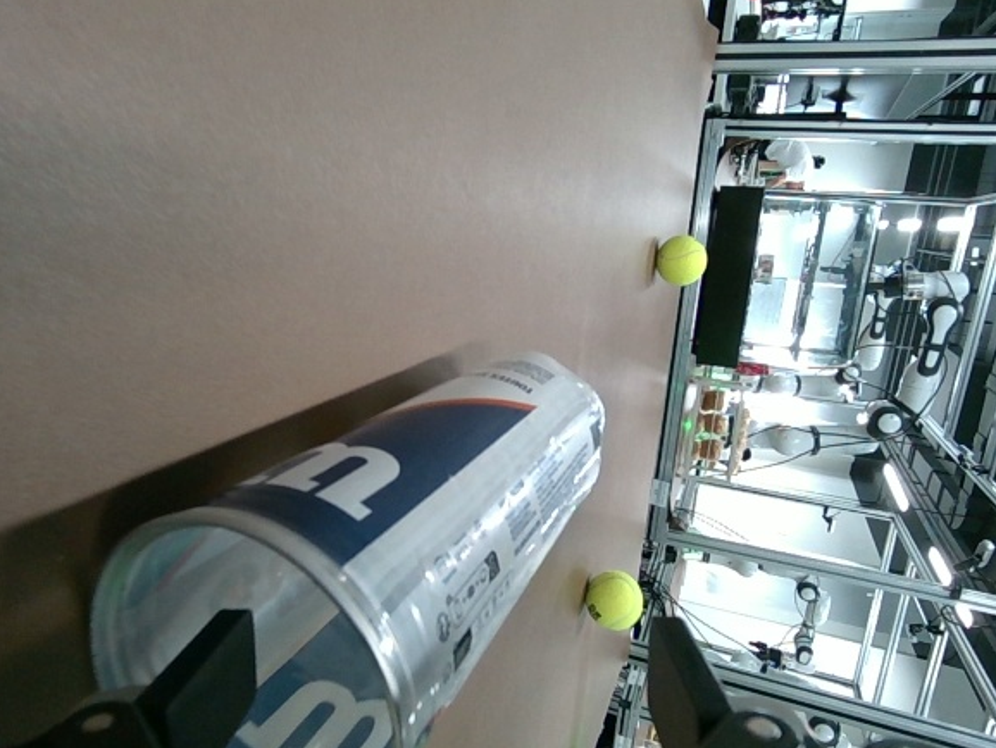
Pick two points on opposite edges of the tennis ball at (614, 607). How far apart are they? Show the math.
Real span ≈ 6.5 cm
Edge pixels: (614, 571), (614, 629)
Apparent span = 629 - 571 = 58 px
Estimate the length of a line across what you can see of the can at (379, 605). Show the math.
Real span ≈ 6.9 cm
Edge pixels: (307, 452), (432, 717)
Apparent span = sqrt((432 - 307)^2 + (717 - 452)^2) = 293 px
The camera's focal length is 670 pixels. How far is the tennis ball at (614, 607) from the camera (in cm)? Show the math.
Distance = focal length * real span / apparent span = 670 * 6.5 / 58 = 75.1 cm
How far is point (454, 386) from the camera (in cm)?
23.3
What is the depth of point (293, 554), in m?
0.13
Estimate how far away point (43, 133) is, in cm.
11.6
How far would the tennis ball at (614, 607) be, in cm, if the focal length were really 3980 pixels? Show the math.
Distance = focal length * real span / apparent span = 3980 * 6.5 / 58 = 446.0 cm
